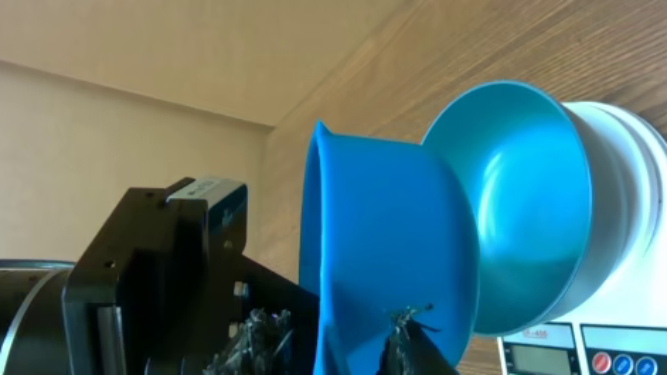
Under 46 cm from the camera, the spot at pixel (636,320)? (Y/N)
Y
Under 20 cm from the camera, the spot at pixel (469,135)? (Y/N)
N
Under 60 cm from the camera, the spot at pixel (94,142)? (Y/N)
N
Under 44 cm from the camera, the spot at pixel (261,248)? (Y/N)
N
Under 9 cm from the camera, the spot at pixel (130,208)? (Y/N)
N
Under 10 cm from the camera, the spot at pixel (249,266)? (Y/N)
N
